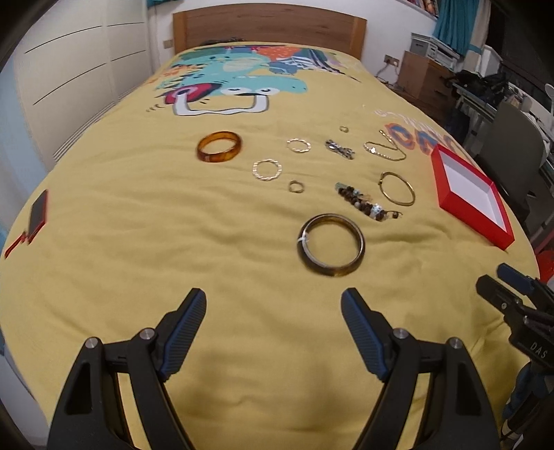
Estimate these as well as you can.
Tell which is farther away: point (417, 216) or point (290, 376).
point (417, 216)
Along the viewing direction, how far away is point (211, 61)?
88.0 cm
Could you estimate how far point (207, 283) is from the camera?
19.9 cm
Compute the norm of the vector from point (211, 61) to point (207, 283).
127.0 cm
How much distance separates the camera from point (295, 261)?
21.6 cm
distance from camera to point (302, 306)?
18.8 cm
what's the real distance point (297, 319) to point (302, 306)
1.3 cm
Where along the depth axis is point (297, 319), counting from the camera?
18.0 cm
